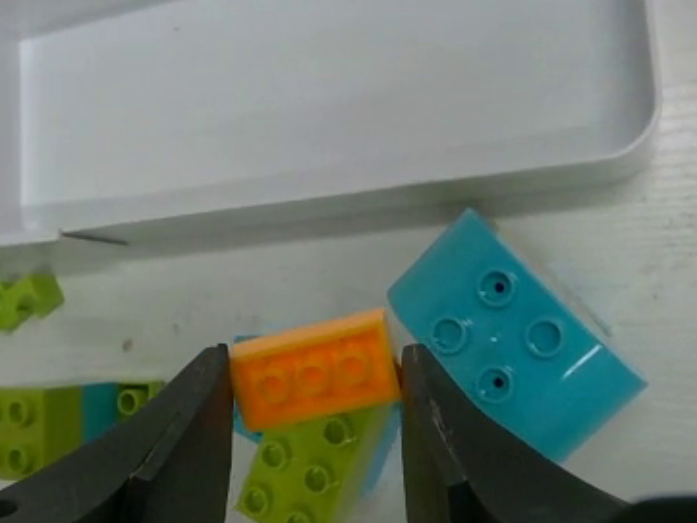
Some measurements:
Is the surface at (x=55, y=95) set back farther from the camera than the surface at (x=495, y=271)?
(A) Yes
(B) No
(A) Yes
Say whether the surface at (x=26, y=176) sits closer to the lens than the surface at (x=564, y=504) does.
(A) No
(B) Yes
(A) No
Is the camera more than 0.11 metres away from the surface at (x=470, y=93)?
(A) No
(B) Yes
(B) Yes
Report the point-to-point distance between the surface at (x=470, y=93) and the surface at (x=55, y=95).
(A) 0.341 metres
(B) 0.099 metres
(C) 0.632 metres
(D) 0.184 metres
(D) 0.184 metres
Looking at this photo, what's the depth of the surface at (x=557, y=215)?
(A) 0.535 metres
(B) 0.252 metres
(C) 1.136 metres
(B) 0.252 metres
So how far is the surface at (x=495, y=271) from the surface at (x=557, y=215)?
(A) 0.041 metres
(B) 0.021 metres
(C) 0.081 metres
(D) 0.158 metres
(C) 0.081 metres
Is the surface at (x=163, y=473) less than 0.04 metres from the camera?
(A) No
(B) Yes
(A) No
